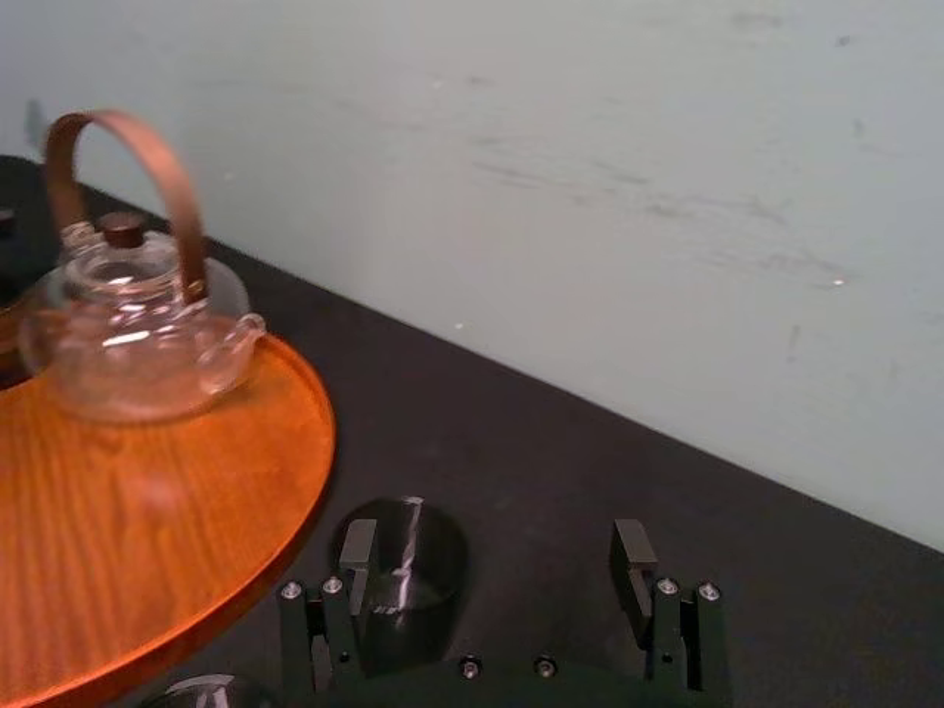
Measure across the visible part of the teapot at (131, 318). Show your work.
Real span ≈ 18.1 cm
Opposite edges: (46, 155), (182, 415)
Span in the image = √((182 - 46)² + (415 - 155)²) = 293 px
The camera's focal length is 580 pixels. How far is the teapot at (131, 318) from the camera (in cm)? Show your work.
Distance from the camera = focal length · real span / span in the image = 580 · 18.1 / 293 = 35.8 cm
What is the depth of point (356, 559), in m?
0.162
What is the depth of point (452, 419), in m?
0.439
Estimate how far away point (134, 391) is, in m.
0.361
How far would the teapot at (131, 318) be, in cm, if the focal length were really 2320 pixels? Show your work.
Distance from the camera = focal length · real span / span in the image = 2320 · 18.1 / 293 = 143.3 cm
